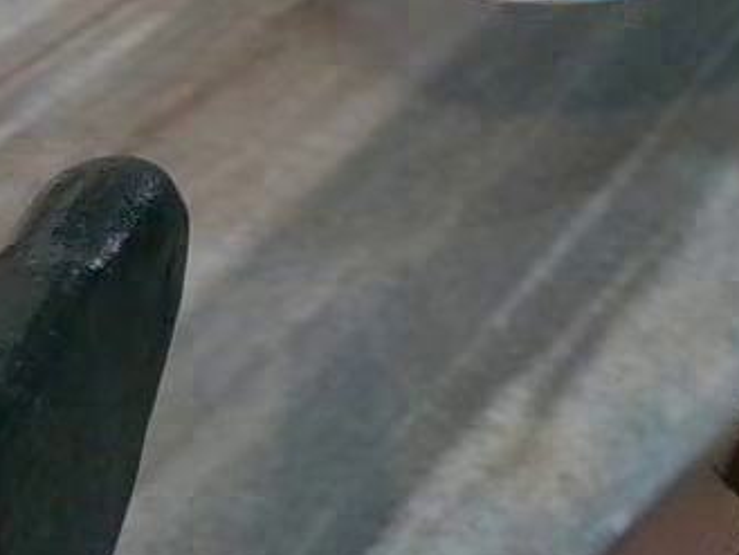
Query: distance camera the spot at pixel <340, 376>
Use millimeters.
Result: 144 millimeters
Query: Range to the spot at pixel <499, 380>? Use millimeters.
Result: 143 millimeters
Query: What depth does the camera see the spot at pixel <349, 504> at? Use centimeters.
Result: 13.5 centimeters
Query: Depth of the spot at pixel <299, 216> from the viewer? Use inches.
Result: 6.3 inches
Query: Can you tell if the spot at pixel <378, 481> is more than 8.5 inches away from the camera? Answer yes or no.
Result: no
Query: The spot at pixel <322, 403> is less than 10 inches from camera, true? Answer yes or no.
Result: yes
